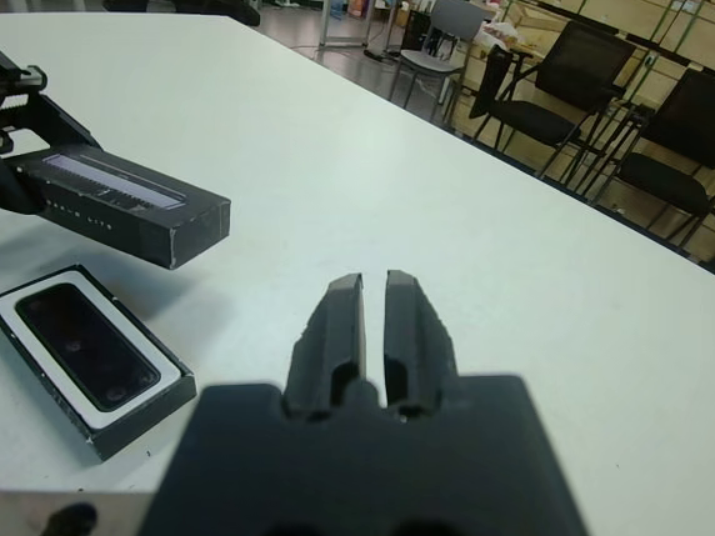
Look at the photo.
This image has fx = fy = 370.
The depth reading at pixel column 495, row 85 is 2.00 meters.
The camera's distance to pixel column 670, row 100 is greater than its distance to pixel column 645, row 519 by 1.56 meters.
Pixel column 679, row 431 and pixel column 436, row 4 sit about 2.70 meters from each other.
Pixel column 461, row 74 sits 2.35 meters from the camera.
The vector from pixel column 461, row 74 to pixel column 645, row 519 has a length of 2.58 meters.
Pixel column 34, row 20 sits 0.61 meters from the camera.
